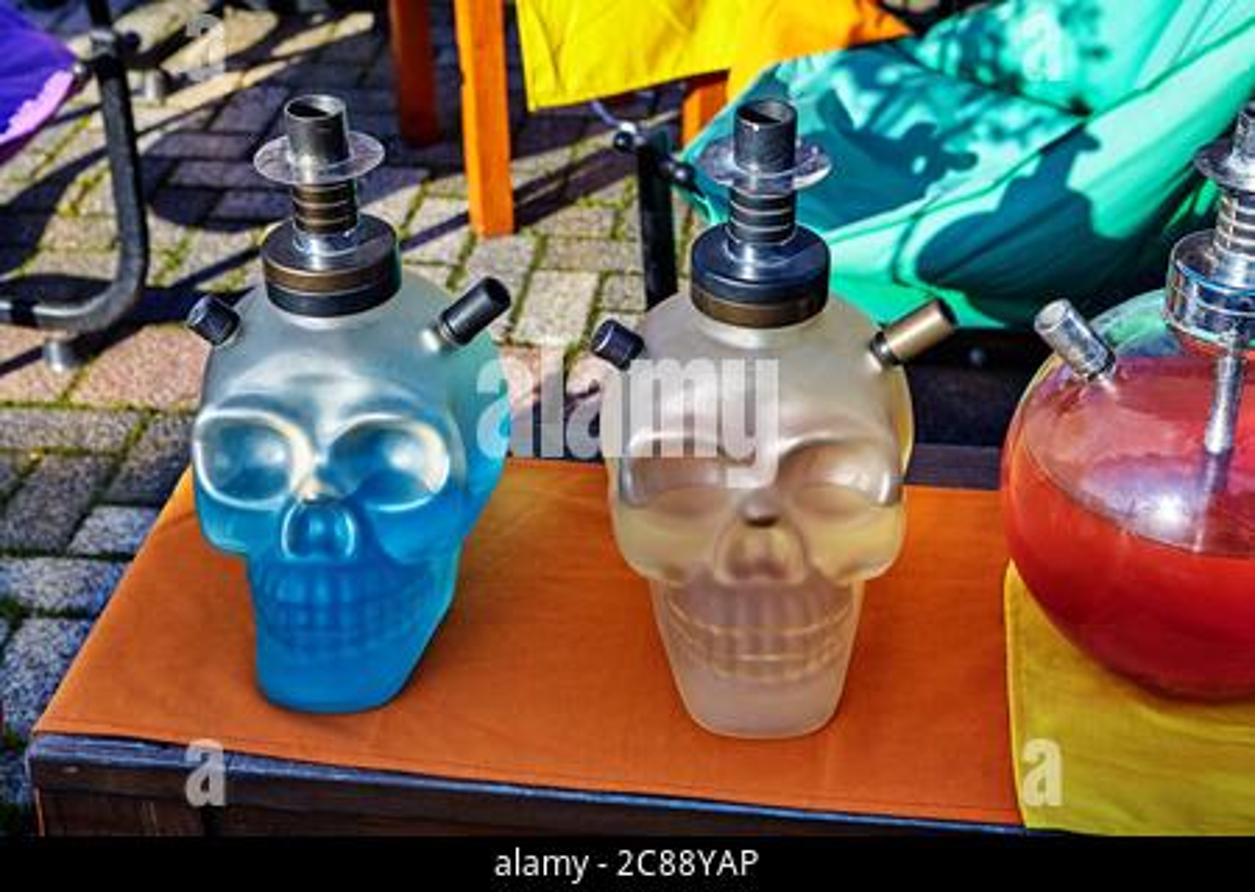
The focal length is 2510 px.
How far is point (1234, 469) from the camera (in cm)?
120.8
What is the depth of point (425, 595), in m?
1.319
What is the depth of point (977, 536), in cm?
144.4
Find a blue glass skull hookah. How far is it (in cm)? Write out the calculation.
Pixel: (344, 430)
Opposite edges: (338, 101), (350, 709)
Span in the image = √((350 − 338)² + (709 − 101)²) = 608 px
Real span ≈ 30.0 cm
Depth = focal length × real span / span in the image = 2510 × 30.0 / 608 = 123.8 cm
